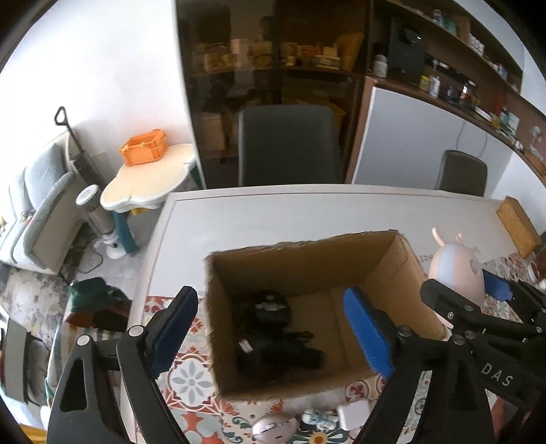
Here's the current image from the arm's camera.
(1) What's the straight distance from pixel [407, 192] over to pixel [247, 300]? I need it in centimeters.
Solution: 54.4 cm.
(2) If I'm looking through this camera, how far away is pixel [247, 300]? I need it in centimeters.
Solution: 30.7 cm.
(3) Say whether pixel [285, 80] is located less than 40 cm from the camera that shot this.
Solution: No.
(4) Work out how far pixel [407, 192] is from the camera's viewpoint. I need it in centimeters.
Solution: 52.6 cm.
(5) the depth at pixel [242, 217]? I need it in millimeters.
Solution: 465 mm.
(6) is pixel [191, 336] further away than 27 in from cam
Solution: No.
